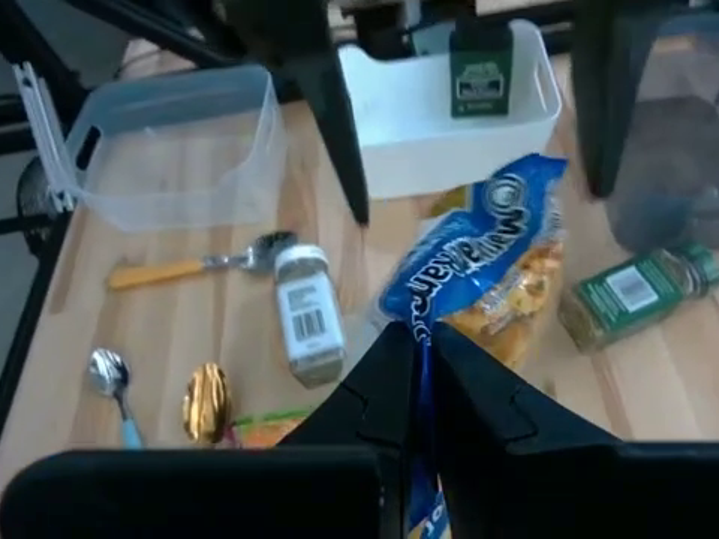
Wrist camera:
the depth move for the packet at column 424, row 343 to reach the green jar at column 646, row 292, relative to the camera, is farther
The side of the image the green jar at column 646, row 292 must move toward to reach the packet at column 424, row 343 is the left.
